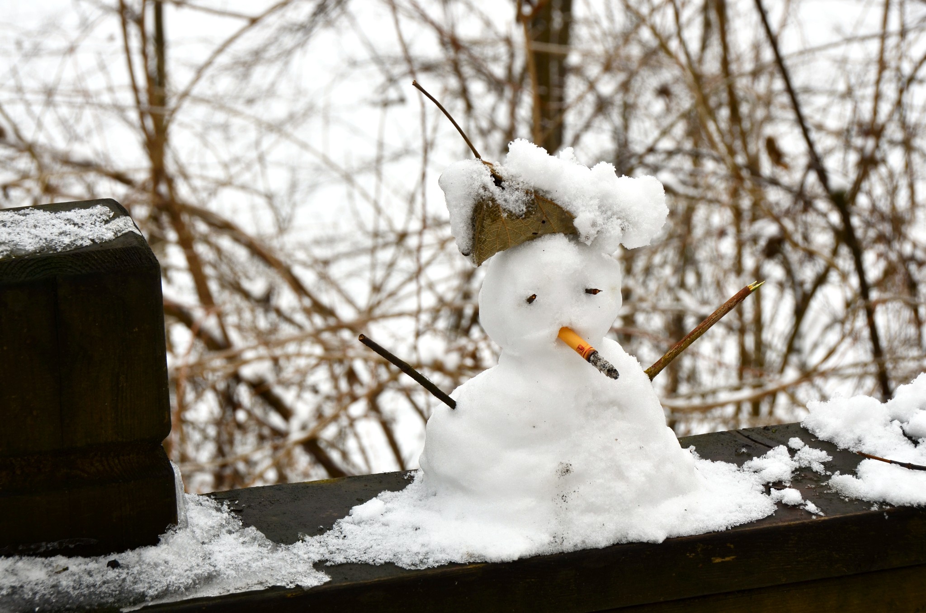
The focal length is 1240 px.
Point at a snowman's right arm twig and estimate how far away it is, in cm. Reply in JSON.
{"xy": [701, 329], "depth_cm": 59.8}
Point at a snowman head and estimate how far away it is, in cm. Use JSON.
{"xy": [549, 294], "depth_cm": 57.0}
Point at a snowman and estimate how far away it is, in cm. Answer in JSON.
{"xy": [544, 393], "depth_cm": 57.5}
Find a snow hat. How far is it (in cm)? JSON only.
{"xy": [547, 202], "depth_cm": 56.7}
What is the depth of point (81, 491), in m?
0.544
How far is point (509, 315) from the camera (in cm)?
57.6
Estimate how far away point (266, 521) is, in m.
0.588
